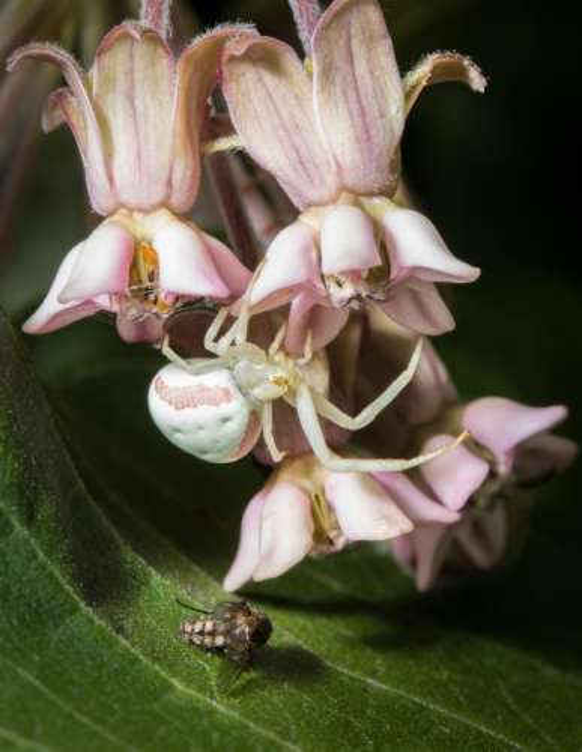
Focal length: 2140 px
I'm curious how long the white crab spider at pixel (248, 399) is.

16 mm

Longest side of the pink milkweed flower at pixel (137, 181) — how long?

17 mm

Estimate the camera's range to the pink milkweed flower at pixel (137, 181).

109 mm

